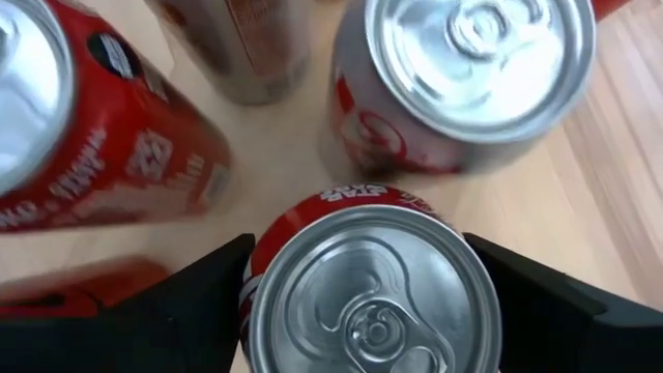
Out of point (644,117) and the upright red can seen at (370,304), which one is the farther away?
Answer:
Point (644,117).
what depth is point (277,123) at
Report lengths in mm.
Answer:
191 millimetres.
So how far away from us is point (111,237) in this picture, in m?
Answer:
0.185 metres.
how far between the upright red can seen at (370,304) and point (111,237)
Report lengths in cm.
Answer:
17.4 centimetres.
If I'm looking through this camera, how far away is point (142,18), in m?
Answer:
0.212 metres.
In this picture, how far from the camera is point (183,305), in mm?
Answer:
63 millimetres.
